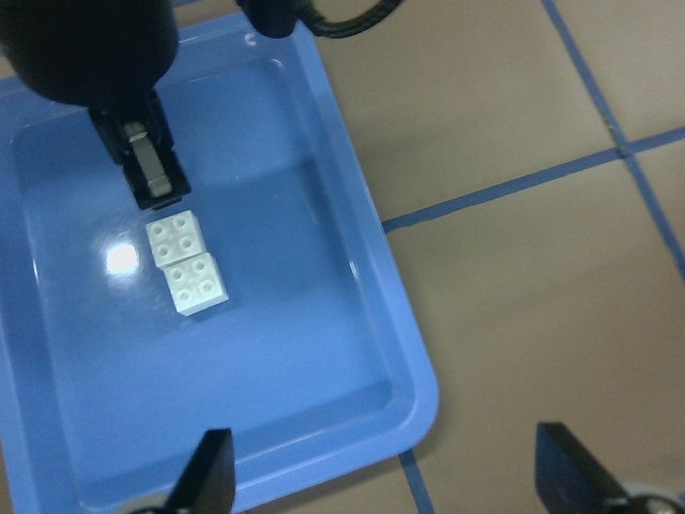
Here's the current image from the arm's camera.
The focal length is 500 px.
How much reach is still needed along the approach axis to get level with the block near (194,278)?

17.6 cm

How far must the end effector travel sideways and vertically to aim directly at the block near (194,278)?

left: 11.3 cm and up: 2.4 cm

